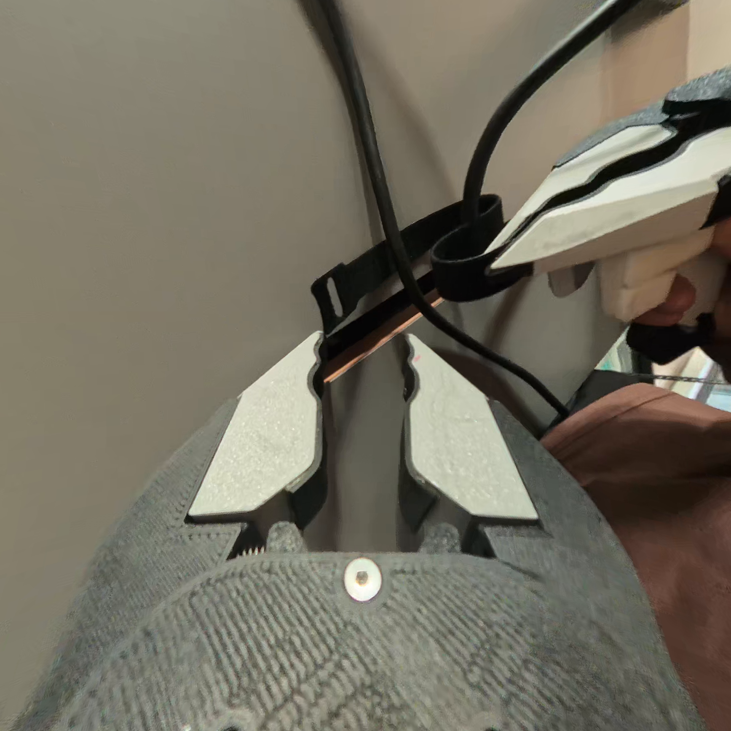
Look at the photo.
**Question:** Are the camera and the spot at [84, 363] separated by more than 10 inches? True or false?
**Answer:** false

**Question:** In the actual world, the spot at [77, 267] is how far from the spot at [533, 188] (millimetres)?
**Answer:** About 284 millimetres apart.

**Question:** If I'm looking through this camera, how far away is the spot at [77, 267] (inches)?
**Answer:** About 4.3 inches.

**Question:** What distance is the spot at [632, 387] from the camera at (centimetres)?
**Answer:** 26.8 centimetres, roughly.

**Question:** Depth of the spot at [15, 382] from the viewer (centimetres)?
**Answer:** The camera is 10.2 centimetres from the spot at [15, 382].

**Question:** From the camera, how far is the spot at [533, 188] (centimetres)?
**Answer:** The spot at [533, 188] sits about 23.8 centimetres away.

